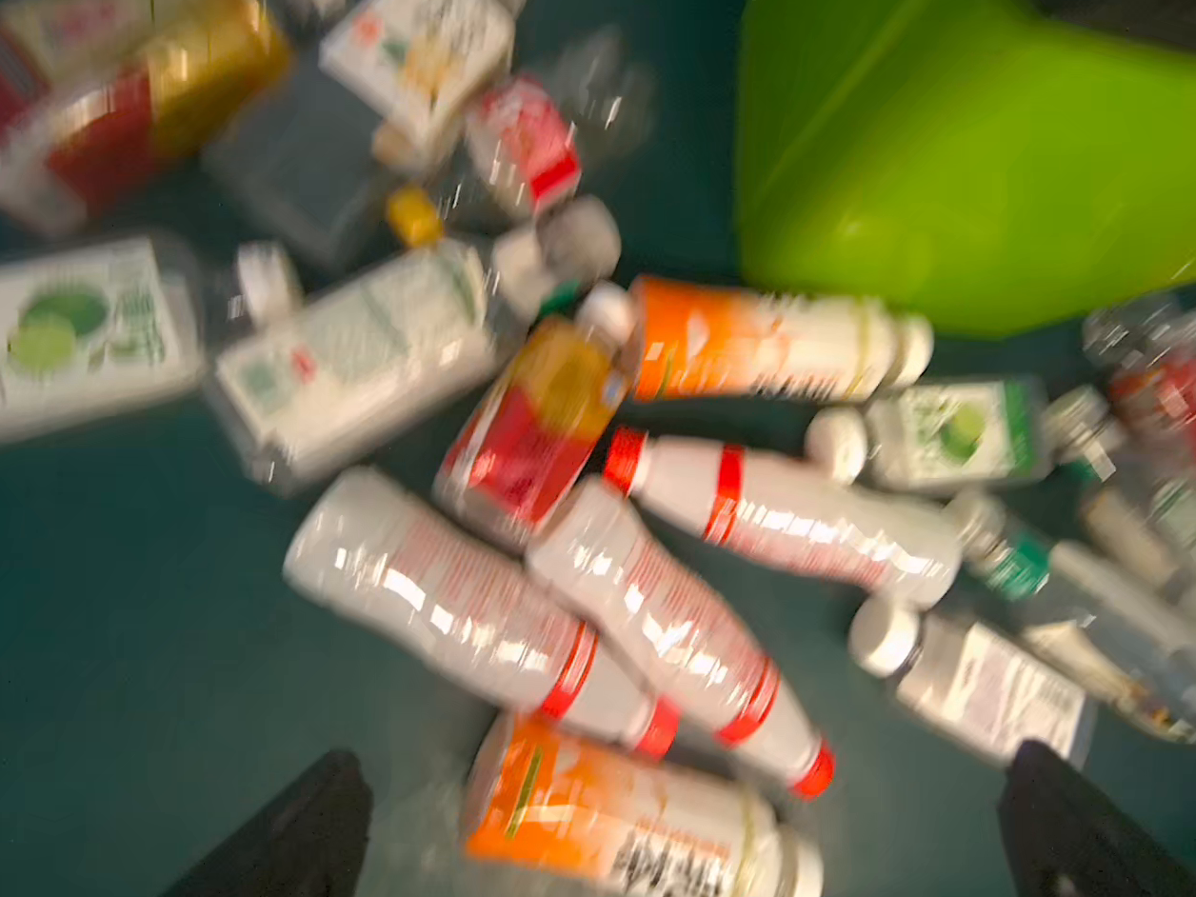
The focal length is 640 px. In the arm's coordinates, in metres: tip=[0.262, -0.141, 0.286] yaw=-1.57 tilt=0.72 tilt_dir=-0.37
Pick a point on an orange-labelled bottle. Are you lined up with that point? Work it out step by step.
Orange-labelled bottle: pixel (622, 815)
Where the gripper would land if it went straight down: (534, 608)
Gap right in the image: about 0.045 m
Gap up in the image: about -0.091 m
Image right, in the arm's axes = (cos(yaw), sin(yaw)) = (cos(-1.57), sin(-1.57)) = (0.001, -1.000)
Image up, in the arm's axes = (-sin(yaw), cos(yaw)) = (1.000, 0.001)
Move = gap right * image right + gap up * image up = 0.045 * (0.001, -1.000) + (-0.091) * (1.000, 0.001) = (-0.091, -0.045) m
New position = tip + move = (0.262, -0.141) + (-0.091, -0.045) = (0.171, -0.186) m
Distance to move = sqrt((-0.091)^2 + (-0.045)^2) = 0.102 m
Lined up (within 0.02 m)? 0.102 >= 0.02, so no
